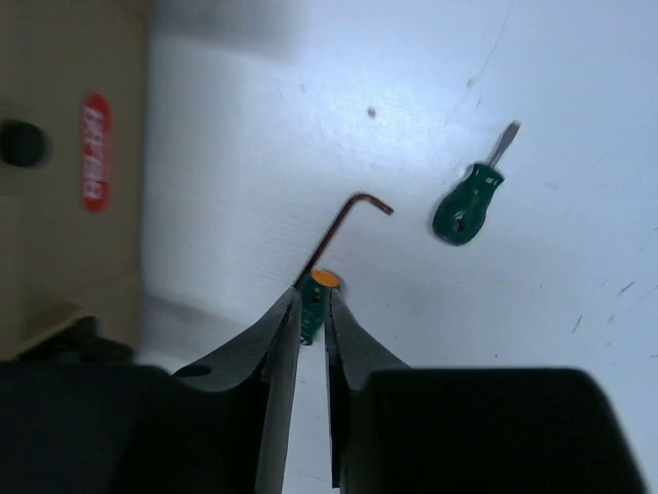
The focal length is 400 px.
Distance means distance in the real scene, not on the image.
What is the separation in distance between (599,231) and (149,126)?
1.202 feet

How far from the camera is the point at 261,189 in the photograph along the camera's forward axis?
1.086 feet

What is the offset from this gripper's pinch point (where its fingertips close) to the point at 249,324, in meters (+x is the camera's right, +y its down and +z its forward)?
(-0.064, 0.047, 0.207)

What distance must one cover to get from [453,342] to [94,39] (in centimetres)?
33.5

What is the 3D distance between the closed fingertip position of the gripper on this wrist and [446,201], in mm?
177

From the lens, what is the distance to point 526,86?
0.288m

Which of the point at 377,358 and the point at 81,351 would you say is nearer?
the point at 377,358

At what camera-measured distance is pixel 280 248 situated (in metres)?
0.339

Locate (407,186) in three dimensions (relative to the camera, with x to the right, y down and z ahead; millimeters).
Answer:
(61, -52, 314)

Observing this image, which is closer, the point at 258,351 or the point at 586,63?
the point at 258,351

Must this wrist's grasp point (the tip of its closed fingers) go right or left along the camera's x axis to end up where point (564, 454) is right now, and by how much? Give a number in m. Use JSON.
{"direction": "right", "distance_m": 0.024}

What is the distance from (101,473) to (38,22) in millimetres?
257

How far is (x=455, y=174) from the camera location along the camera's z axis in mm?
307

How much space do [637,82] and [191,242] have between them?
359 millimetres

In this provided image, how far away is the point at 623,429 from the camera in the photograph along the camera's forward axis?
12.80 inches

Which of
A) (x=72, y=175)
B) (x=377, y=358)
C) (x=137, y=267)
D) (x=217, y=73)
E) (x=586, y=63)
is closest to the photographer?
(x=377, y=358)

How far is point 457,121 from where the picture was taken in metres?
0.299

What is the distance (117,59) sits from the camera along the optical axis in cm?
27.5

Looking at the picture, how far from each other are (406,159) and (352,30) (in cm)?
10.3

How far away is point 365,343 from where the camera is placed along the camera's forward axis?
0.310 feet

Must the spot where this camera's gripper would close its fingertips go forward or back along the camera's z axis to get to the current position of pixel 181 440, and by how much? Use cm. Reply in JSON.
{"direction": "back", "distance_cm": 10.7}

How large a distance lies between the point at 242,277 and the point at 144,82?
17.4 cm

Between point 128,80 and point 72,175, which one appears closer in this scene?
point 72,175

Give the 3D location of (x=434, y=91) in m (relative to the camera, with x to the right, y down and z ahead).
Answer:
(0.078, -0.120, 0.298)

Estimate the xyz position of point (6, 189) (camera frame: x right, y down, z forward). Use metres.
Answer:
(-0.161, -0.032, 0.199)

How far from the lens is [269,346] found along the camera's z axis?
9.1cm

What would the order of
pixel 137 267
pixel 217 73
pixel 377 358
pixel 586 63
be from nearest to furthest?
pixel 377 358 < pixel 586 63 < pixel 217 73 < pixel 137 267
